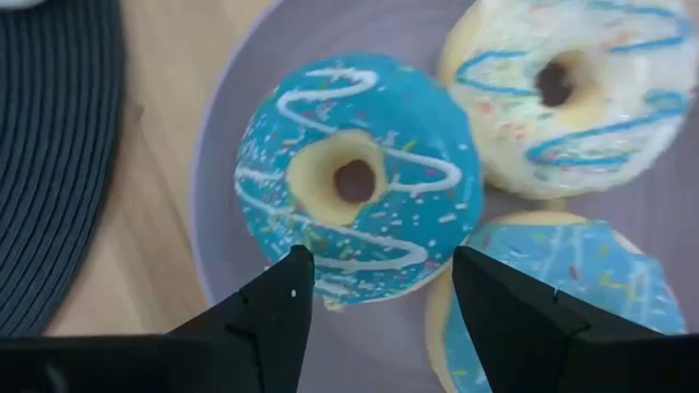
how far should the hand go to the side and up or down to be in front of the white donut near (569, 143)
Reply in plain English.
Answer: To point right at the white donut near (569, 143), I need to shift 5.8 centimeters to the right and 3.4 centimeters up.
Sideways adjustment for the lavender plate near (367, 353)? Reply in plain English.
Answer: Seen from the wrist camera, the lavender plate near (367, 353) is offset from the fingertips by 0.4 centimeters to the left.
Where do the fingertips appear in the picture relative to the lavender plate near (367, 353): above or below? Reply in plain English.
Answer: The fingertips appear above the lavender plate near (367, 353) in the picture.
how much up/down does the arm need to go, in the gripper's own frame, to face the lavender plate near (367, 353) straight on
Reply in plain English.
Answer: The up/down offset of the lavender plate near (367, 353) from the tool axis, in the end effector's frame, is 4.8 centimeters down.
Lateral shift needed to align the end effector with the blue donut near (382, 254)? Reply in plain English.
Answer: Laterally, the blue donut near (382, 254) lies away from the gripper tips by 0.1 centimeters to the left.
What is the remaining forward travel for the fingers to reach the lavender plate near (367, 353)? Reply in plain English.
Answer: The lavender plate near (367, 353) lies ahead of the gripper tips, along the gripper axis, by 1.2 centimeters.
